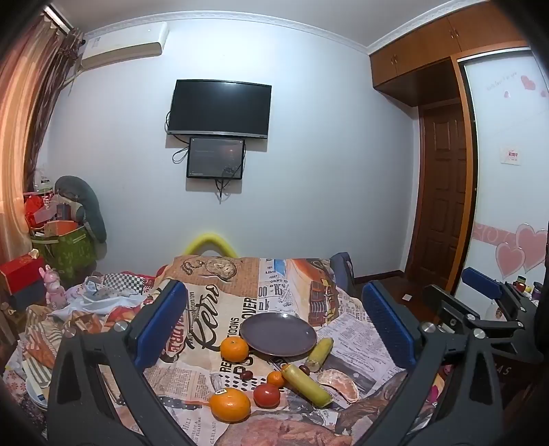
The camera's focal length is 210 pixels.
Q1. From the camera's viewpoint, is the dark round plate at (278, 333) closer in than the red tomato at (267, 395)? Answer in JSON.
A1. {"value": false}

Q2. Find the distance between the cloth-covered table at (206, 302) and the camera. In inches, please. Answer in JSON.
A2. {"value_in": 22.1}

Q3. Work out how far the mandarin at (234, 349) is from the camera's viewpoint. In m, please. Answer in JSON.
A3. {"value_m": 0.385}

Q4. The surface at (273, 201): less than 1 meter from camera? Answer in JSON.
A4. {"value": false}

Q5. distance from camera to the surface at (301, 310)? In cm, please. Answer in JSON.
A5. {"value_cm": 61.9}

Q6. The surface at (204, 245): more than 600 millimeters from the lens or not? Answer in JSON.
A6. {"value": true}

